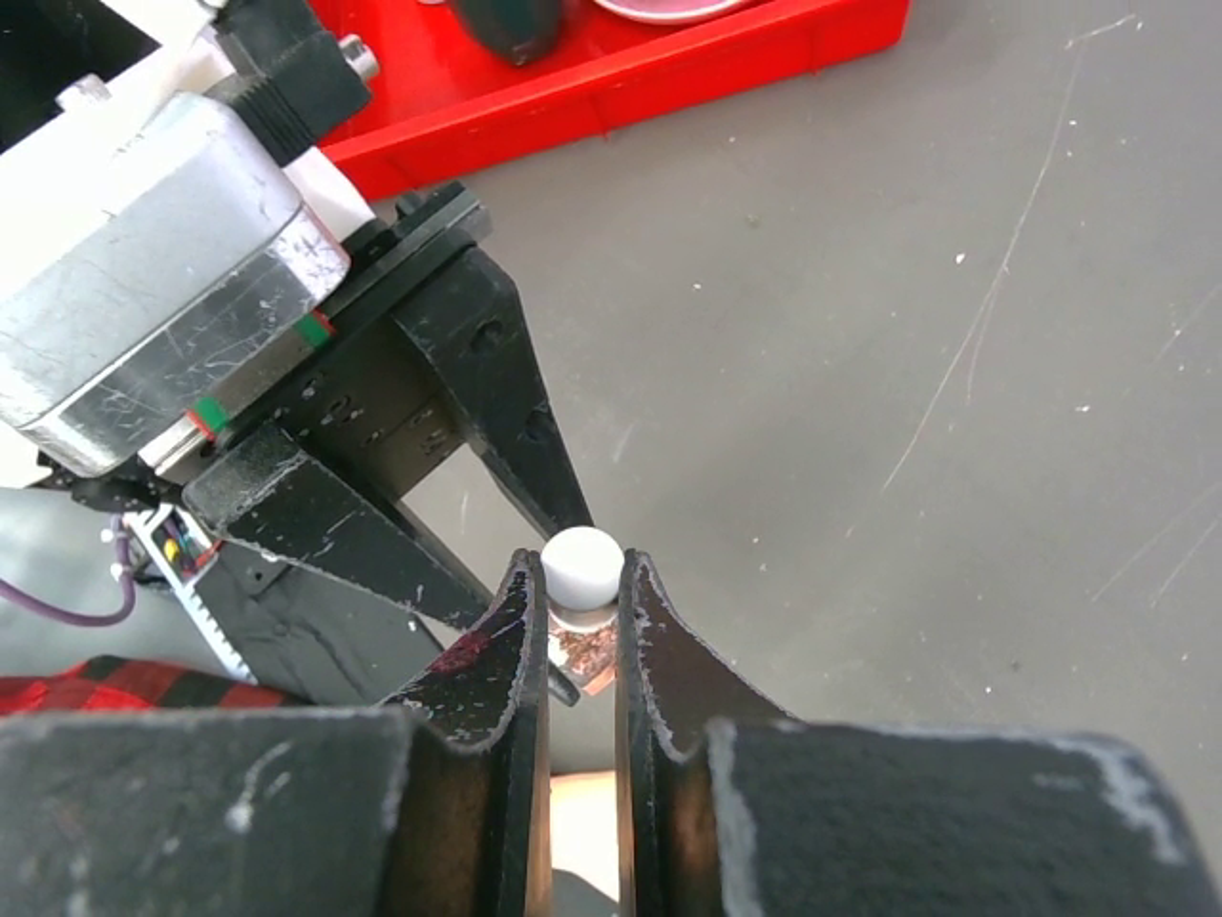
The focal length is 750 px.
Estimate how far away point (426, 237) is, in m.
0.15
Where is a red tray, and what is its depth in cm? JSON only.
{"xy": [451, 113], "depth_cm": 47.0}
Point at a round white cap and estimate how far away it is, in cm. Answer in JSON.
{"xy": [583, 558], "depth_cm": 13.3}
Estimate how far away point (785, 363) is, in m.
0.47
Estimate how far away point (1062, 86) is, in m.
0.46
